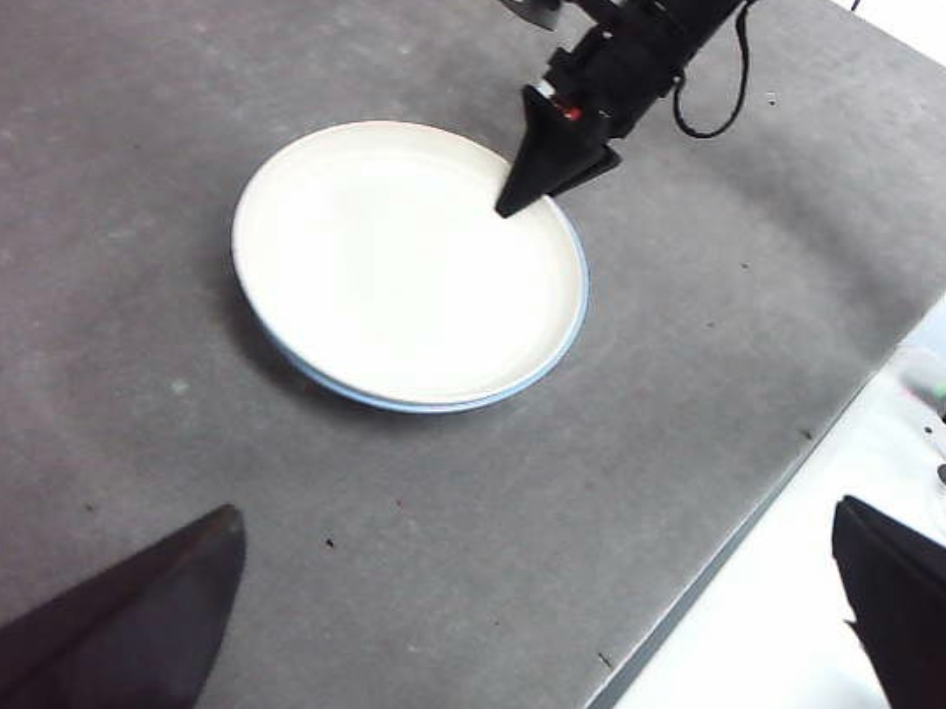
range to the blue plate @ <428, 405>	44.6 cm
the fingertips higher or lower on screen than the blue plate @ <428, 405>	Lower
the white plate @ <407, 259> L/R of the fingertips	Left
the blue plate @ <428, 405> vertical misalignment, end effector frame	12.4 cm down
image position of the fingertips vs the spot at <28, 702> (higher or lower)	Higher
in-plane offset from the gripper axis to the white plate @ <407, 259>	8.9 cm to the left, then 6.6 cm down
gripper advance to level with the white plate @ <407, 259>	39.4 cm
